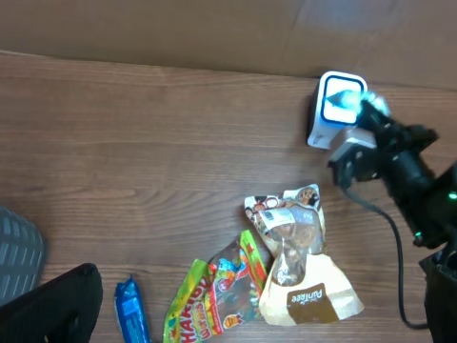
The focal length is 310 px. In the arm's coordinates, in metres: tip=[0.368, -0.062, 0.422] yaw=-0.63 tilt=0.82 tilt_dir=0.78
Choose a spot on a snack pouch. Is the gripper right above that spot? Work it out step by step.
Snack pouch: at (215, 303)
Going straight down, the gripper lands at: (215, 283)
Error right in the picture ≈ 0.003 m
Error up in the picture ≈ -0.028 m
Picture right, in the arm's axes = (cos(yaw), sin(yaw)) = (cos(-0.63), sin(-0.63)) = (0.808, -0.589)
Picture up, in the arm's axes = (-sin(yaw), cos(yaw)) = (0.589, 0.808)
Move = error right × picture right + error up × picture up = 0.003 × (0.808, -0.589) + (-0.028) × (0.589, 0.808) = (-0.014, -0.024) m
Target = tip + move = (0.368, -0.062) + (-0.014, -0.024) = (0.354, -0.086) m
Length of the move = √((-0.014)² + (-0.024)²) = 0.028 m
Lined up (within 0.02 m)? 0.028 ≥ 0.02, so no
